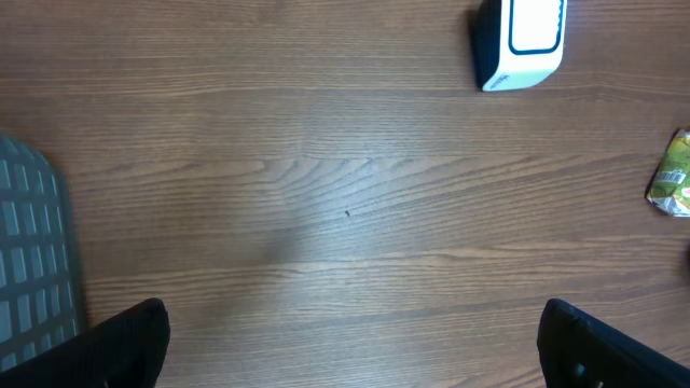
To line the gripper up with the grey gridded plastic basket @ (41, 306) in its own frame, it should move 24.8 cm left and 13.4 cm down.
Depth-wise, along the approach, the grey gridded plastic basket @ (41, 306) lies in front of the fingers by 14.2 cm.
